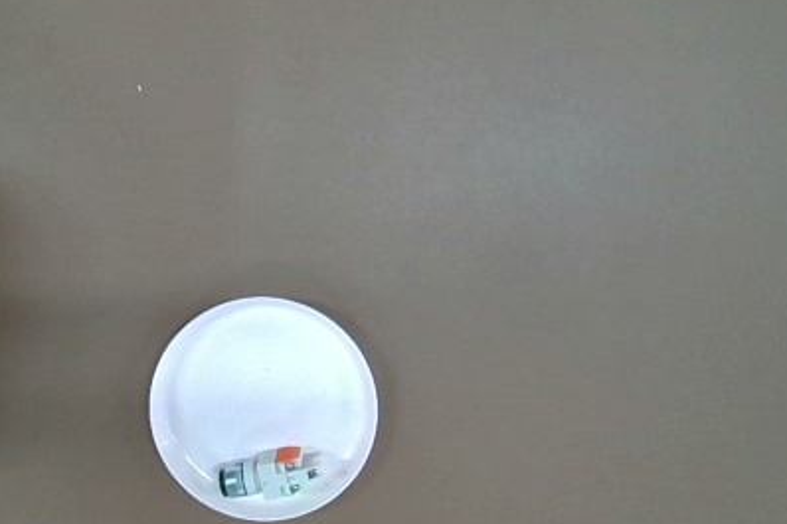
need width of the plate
182 mm
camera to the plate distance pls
624 mm
